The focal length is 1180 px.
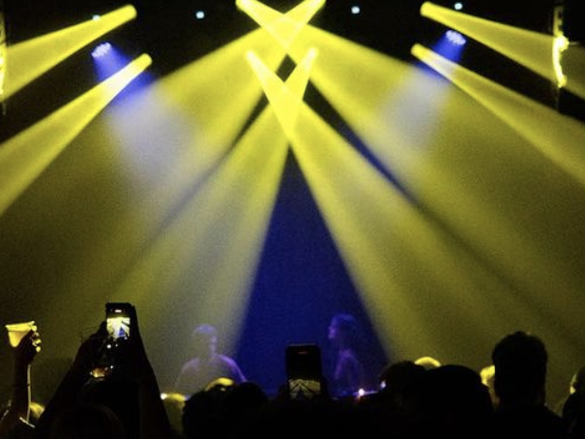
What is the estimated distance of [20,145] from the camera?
1238cm

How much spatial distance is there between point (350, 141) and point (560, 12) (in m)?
3.25

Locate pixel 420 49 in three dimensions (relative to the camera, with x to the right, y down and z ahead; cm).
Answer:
(135, -179, 1249)

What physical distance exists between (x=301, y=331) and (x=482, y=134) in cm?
316

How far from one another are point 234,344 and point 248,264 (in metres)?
0.96

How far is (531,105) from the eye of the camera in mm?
12356

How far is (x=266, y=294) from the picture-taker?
1400cm

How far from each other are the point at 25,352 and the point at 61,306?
848 cm

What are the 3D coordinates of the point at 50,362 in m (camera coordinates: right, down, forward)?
(-1.36, 0.80, 6.64)

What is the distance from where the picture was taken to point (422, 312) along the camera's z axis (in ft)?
43.6

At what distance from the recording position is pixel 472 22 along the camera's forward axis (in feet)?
39.6

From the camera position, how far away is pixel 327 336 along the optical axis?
1361cm

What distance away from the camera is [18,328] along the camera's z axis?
4.57 metres

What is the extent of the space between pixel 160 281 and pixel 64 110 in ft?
7.66

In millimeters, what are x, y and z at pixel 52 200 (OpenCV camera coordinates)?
(-2587, -203, 12737)

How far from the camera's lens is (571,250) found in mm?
12215

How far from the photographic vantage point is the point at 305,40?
12891 millimetres

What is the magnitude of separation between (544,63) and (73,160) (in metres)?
5.09
